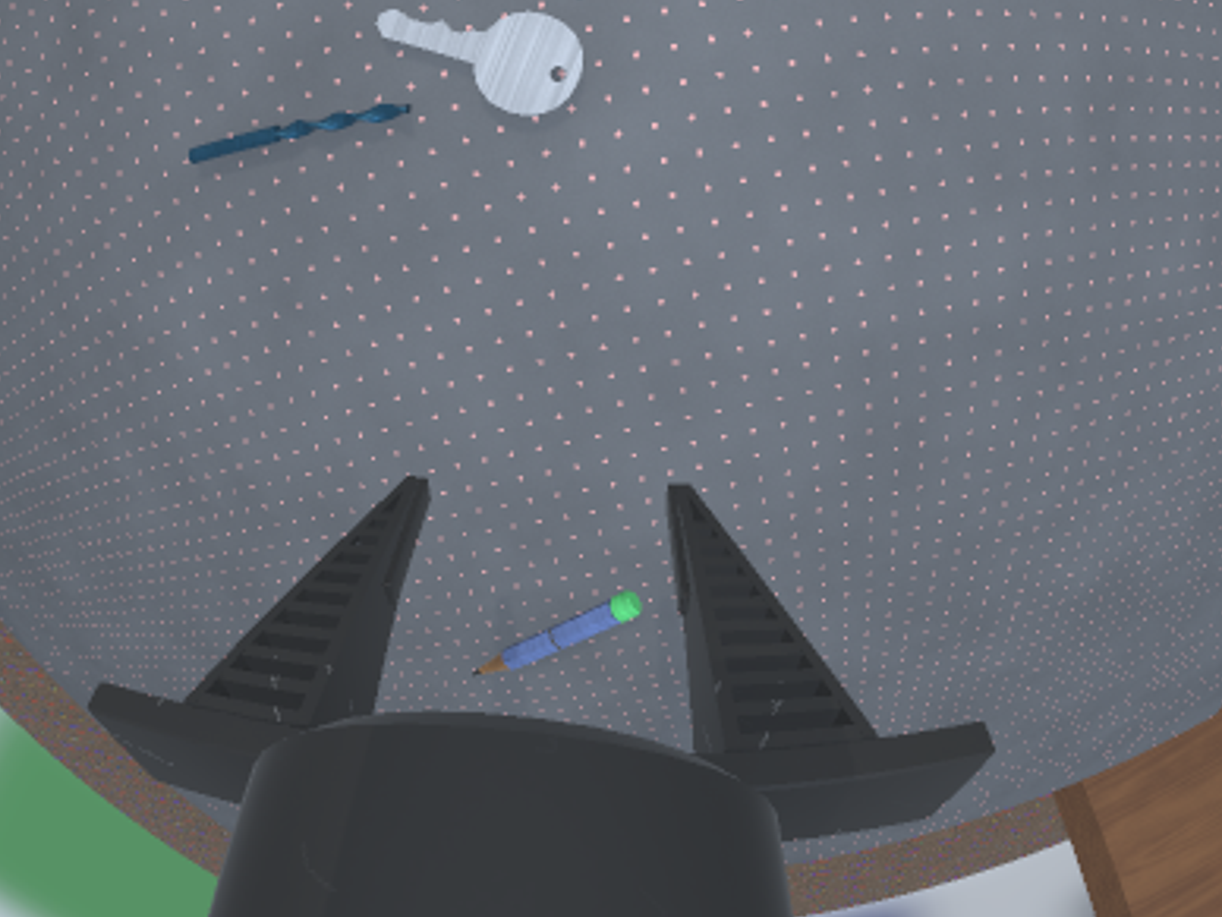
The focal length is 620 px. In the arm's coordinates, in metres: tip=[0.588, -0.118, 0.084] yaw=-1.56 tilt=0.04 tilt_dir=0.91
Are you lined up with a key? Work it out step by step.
Key: pixel (502, 55)
Going straight down, the gripper lands at: (567, 373)
Gap right in the picture ~ -0.017 m
Gap up in the picture ~ 0.089 m
Picture right, in the arm's axes = (cos(yaw), sin(yaw)) = (cos(-1.56), sin(-1.56)) = (0.011, -1.000)
Picture up, in the arm's axes = (-sin(yaw), cos(yaw)) = (1.000, 0.011)
Move = gap right * picture right + gap up * picture up = -0.017 * (0.011, -1.000) + 0.089 * (1.000, 0.011) = (0.089, 0.018) m
New position = tip + move = (0.588, -0.118) + (0.089, 0.018) = (0.677, -0.100) m
Distance to move = sqrt(0.089**2 + 0.018**2) = 0.091 m
Lined up (within 0.02 m)? 0.091 >= 0.02, so no
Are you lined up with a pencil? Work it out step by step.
Pencil: pixel (565, 634)
Going straight down, the gripper lands at: (567, 373)
Gap right in the picture ~ -0.001 m
Gap up in the picture ~ -0.105 m
Picture right, in the arm's axes = (cos(yaw), sin(yaw)) = (cos(-1.56), sin(-1.56)) = (0.011, -1.000)
Picture up, in the arm's axes = (-sin(yaw), cos(yaw)) = (1.000, 0.011)
Move = gap right * picture right + gap up * picture up = -0.001 * (0.011, -1.000) + (-0.105) * (1.000, 0.011) = (-0.105, 0.000) m
New position = tip + move = (0.588, -0.118) + (-0.105, 0.000) = (0.483, -0.118) m
Distance to move = sqrt((-0.105)**2 + 0.000**2) = 0.105 m
Lined up (within 0.02 m)? 0.105 >= 0.02, so no
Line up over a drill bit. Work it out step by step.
Drill bit: pixel (294, 130)
Going straight down, the gripper lands at: (567, 373)
Gap right in the picture ~ -0.074 m
Gap up in the picture ~ 0.074 m
Picture right, in the arm's axes = (cos(yaw), sin(yaw)) = (cos(-1.56), sin(-1.56)) = (0.011, -1.000)
Picture up, in the arm's axes = (-sin(yaw), cos(yaw)) = (1.000, 0.011)
Move = gap right * picture right + gap up * picture up = -0.074 * (0.011, -1.000) + 0.074 * (1.000, 0.011) = (0.073, 0.075) m
New position = tip + move = (0.588, -0.118) + (0.073, 0.075) = (0.661, -0.043) m
Distance to move = sqrt(0.073**2 + 0.075**2) = 0.105 m
Already lined up (within 0.02 m)? 0.105 >= 0.02, so no
